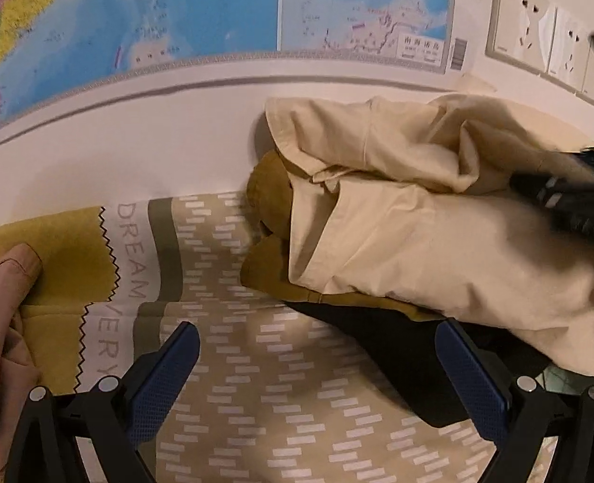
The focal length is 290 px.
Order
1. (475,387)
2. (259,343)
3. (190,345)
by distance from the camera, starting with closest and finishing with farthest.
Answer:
(475,387), (190,345), (259,343)

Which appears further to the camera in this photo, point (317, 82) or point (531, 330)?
point (317, 82)

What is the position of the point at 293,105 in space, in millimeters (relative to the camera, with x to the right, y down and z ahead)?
(-3, -85, 170)

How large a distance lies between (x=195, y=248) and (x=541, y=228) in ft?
0.880

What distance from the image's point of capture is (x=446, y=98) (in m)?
0.198

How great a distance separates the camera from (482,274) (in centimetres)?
13.0

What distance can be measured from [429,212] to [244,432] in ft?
0.557

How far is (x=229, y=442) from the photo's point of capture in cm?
13.9

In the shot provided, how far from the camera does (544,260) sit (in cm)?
12.5

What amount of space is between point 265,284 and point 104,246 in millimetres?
173

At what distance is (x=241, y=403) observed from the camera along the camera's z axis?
0.159 metres

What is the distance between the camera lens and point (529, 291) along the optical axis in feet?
0.391

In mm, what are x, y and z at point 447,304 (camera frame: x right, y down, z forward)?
(79, 33, 136)

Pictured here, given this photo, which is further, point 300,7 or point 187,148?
point 187,148

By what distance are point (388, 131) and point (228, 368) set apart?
183 millimetres

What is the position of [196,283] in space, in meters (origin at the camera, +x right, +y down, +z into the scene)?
(-0.088, 0.036, 0.242)

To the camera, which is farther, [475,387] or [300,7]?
[300,7]

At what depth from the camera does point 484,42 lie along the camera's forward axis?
167 mm

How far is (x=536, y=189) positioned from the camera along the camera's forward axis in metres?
0.153

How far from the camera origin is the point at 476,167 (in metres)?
0.168

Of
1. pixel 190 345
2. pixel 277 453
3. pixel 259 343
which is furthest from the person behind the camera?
pixel 259 343

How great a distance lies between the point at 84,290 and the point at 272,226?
0.202m

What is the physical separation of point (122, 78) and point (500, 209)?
280 mm
